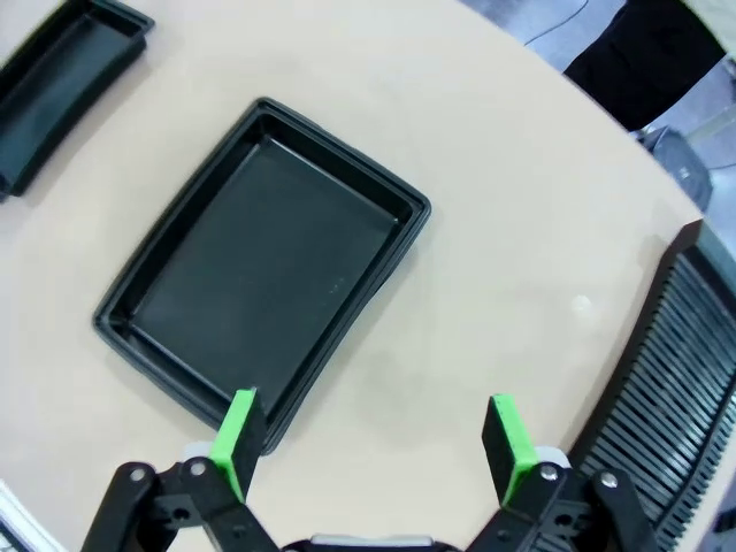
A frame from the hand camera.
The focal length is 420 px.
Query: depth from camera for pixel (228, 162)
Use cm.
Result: It's about 25.4 cm away.
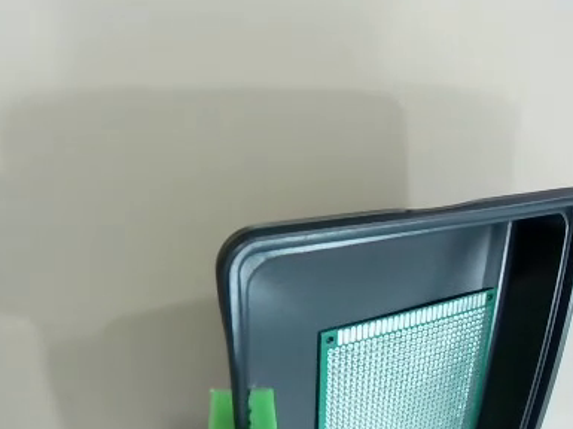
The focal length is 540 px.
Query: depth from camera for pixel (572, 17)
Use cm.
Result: It's about 23.6 cm away.
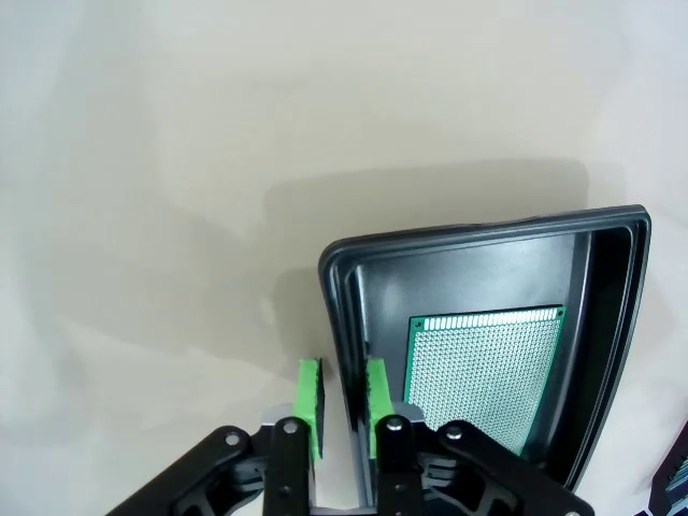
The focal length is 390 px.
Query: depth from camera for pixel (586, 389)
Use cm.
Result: It's about 17.2 cm away.
